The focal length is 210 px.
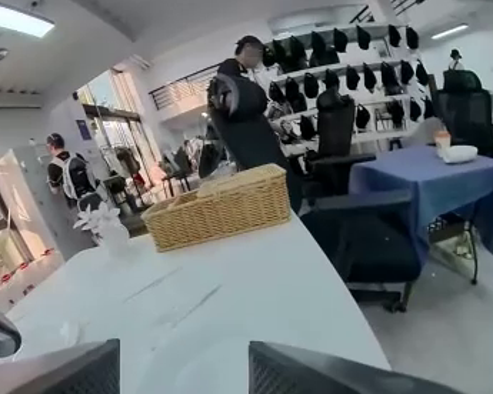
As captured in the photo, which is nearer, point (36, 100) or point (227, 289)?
point (227, 289)

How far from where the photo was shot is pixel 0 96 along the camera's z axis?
5.677 ft

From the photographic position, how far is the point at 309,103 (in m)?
2.49

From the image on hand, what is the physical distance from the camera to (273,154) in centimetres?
97.5

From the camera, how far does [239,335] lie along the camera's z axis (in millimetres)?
196

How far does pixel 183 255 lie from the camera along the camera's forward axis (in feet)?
1.31

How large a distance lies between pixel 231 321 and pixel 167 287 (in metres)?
0.14

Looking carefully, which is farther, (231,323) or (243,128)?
(243,128)

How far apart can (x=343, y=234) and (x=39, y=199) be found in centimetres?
296.8

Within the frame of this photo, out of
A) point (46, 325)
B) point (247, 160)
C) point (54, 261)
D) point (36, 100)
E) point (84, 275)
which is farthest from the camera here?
point (36, 100)

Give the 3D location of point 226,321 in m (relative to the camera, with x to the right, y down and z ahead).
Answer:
(-0.016, 0.139, 0.217)

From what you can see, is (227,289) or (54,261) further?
(54,261)

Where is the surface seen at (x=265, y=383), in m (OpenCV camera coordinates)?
(0.012, 0.074, 0.070)

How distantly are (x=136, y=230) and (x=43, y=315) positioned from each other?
9.302ft

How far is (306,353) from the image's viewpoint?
0.235ft

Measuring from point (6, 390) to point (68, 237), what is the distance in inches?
118.50

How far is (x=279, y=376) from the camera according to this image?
0.207 feet

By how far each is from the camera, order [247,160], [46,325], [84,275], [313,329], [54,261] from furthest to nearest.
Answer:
[54,261] → [247,160] → [84,275] → [46,325] → [313,329]

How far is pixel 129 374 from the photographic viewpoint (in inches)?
5.85

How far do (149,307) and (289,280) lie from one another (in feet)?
0.65

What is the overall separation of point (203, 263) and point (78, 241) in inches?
111.01

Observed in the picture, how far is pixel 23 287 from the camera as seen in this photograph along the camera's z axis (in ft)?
4.46

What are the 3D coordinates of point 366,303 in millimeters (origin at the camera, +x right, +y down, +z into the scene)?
(656, 515, 1037)
